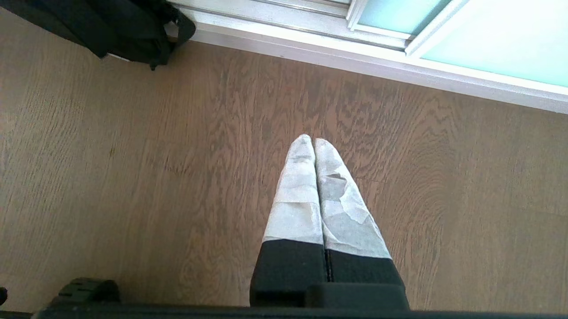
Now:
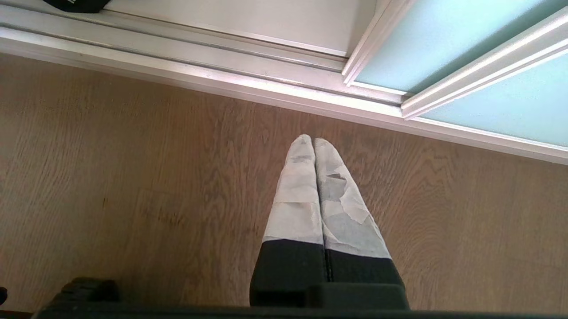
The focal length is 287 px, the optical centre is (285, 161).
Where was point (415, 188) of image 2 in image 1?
[419, 138]
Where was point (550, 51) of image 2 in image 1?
out of view
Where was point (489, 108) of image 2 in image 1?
[493, 35]
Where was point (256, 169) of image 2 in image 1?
[262, 118]
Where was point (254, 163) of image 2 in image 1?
[259, 113]
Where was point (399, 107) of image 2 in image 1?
[403, 52]
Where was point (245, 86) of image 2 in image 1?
[251, 32]
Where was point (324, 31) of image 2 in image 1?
out of view
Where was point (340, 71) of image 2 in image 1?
[344, 17]
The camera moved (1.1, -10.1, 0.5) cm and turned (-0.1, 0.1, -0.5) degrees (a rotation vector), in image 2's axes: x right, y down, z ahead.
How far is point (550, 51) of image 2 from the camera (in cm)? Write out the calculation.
In image 1: out of view, so can't triangulate
Depth ≈ 23.0 cm
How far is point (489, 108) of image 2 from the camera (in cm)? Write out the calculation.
In image 1: (493, 35)
Lens distortion: small
With the camera's turn undone = (493, 35) rotated by (0.1, -0.1, 0.5) degrees = (493, 36)
Parallax in y = 36 - 108 = -72 px
Pixels from centre = 36 - 161 = -125 px
Depth = (focal length * move down - pixels from centre * move ahead) / parallax = (287 * (-10.1) - (-125) * 0.5) / (-72) = (-2898.7 - (-62.5)) / (-72) = -2836.2 / (-72) = 39.4 cm
